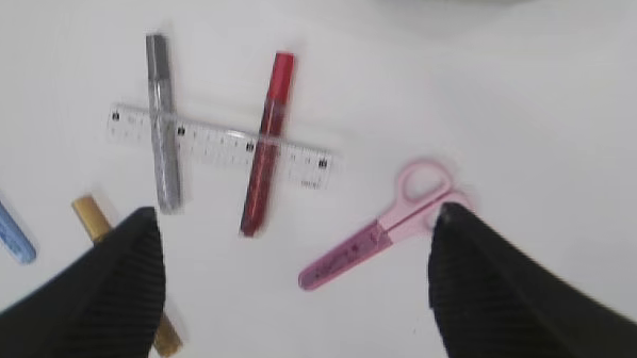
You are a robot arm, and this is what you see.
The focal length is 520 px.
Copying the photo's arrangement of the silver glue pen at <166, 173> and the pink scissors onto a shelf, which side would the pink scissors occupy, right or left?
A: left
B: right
B
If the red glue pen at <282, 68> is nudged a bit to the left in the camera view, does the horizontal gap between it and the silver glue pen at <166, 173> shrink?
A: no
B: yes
B
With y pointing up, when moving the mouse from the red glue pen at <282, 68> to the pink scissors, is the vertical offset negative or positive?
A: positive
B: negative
B
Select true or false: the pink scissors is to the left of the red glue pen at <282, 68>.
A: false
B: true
A
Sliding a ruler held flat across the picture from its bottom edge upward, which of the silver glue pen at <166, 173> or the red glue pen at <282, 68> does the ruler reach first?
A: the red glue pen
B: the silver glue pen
B
